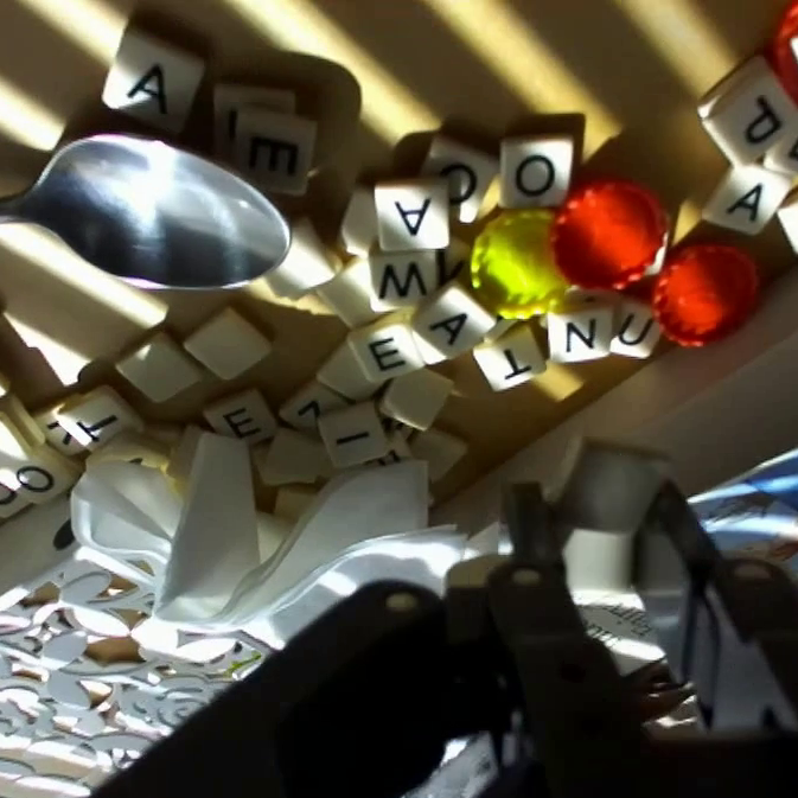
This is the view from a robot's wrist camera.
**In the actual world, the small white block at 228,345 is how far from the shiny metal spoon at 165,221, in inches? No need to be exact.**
2 inches

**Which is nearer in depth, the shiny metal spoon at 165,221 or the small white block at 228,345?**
the shiny metal spoon

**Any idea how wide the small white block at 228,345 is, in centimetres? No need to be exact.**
2 centimetres

